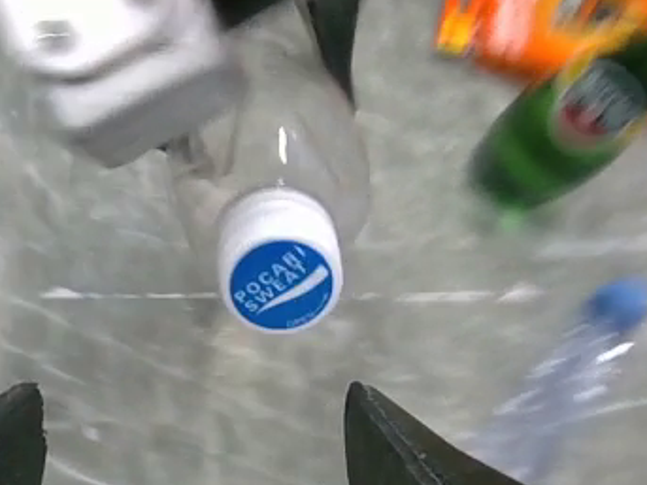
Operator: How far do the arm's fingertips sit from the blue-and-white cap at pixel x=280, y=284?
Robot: 3.8 centimeters, roughly.
